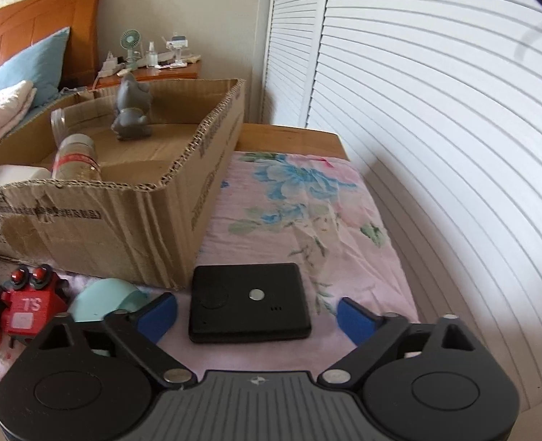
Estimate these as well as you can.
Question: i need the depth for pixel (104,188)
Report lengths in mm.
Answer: ~98 mm.

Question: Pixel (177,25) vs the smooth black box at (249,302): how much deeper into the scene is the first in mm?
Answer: ~866 mm.

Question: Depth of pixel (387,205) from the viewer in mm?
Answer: ~386 mm.

